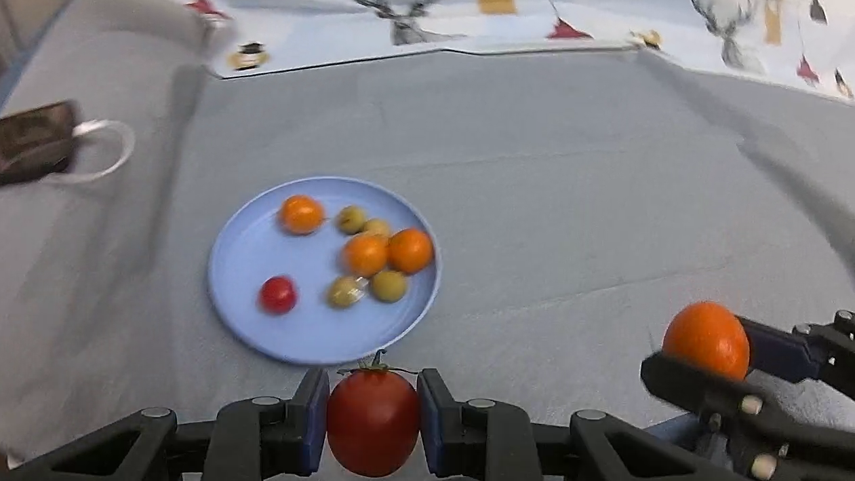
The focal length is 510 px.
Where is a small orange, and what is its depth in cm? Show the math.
Pixel: (410, 249)
Edges: (411, 228), (411, 273)
Apparent size = 273 - 228 = 45 px
Real size ≈ 3.8 cm
Depth = focal length * real size / apparent size = 510 * 3.8 / 45 = 43.1 cm
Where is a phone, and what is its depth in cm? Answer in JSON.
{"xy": [30, 145], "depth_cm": 30.1}
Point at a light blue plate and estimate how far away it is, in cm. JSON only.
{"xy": [252, 249], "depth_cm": 44.2}
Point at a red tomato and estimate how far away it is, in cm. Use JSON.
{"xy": [373, 412], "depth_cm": 12.7}
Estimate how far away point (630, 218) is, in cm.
48.2
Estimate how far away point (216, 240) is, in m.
0.422
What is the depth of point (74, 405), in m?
0.262
